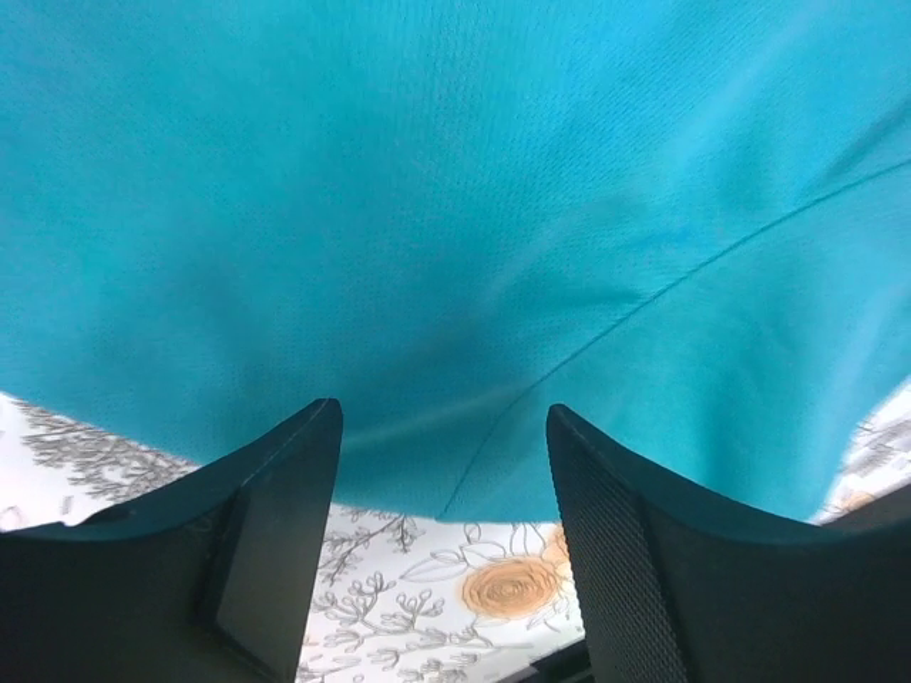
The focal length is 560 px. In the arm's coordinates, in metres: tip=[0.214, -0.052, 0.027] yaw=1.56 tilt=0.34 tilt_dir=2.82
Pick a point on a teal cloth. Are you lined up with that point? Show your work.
Teal cloth: pixel (447, 216)
Going straight down, the gripper lands at: (435, 386)
Offset right in the picture ≈ 0.003 m
Offset up in the picture ≈ 0.050 m
Picture right, in the arm's axes = (cos(yaw), sin(yaw)) = (cos(1.56), sin(1.56)) = (0.011, 1.000)
Picture up, in the arm's axes = (-sin(yaw), cos(yaw)) = (-1.000, 0.011)
Move = offset right * picture right + offset up * picture up = 0.003 * (0.011, 1.000) + 0.050 * (-1.000, 0.011) = (-0.050, 0.004) m
Target = tip + move = (0.214, -0.052) + (-0.050, 0.004) = (0.164, -0.048) m
Distance to move = sqrt((-0.050)^2 + 0.004^2) = 0.050 m
Lined up (within 0.02 m)? 0.050 >= 0.02, so no
